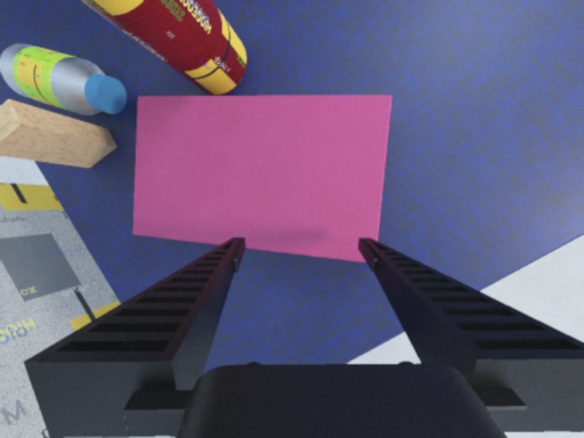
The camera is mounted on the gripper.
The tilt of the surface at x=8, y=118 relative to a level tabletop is 1°.
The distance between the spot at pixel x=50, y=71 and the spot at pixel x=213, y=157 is 159 millimetres.
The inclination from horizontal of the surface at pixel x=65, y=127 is 90°.
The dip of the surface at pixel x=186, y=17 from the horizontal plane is 90°.
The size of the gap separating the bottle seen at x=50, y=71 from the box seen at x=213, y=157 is 39 millimetres.
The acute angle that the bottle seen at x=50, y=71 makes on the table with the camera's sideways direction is 18°.
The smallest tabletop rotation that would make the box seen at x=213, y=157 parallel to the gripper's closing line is 4°.
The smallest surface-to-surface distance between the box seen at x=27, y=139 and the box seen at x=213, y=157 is 55 millimetres.
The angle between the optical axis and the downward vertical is 13°.
